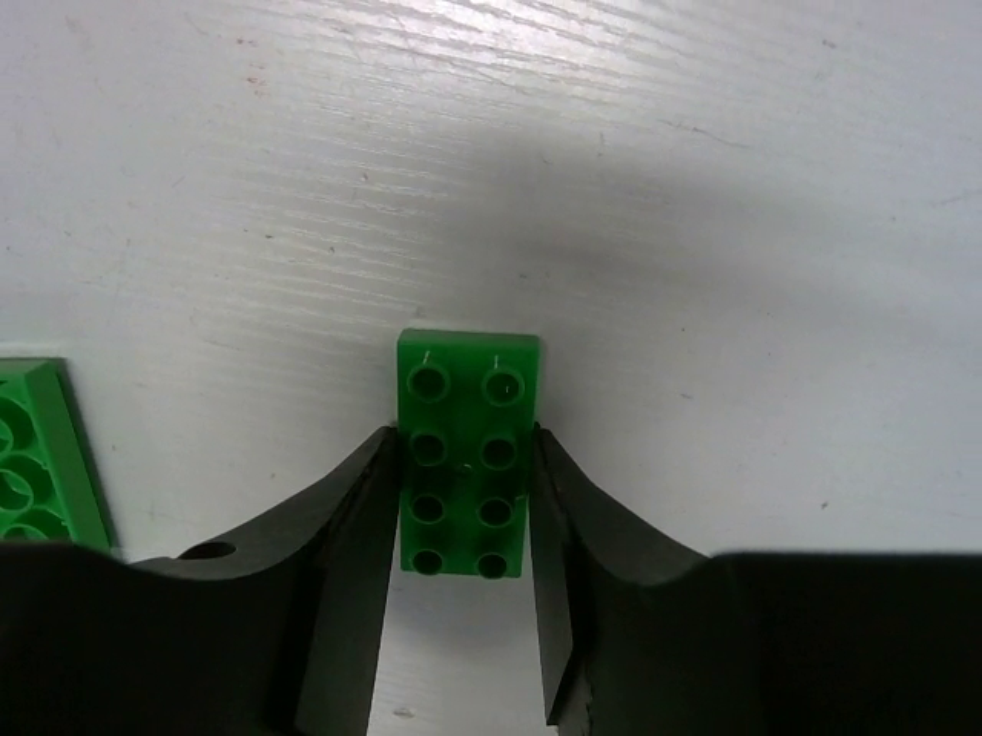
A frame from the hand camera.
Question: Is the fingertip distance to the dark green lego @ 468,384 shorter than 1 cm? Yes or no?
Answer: no

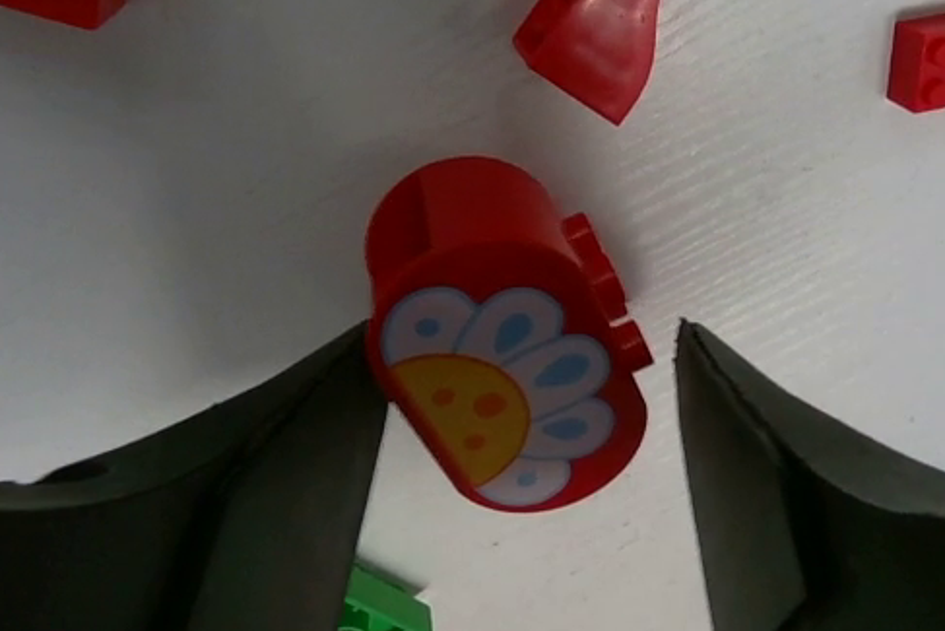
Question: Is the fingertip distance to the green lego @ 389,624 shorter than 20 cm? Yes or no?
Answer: yes

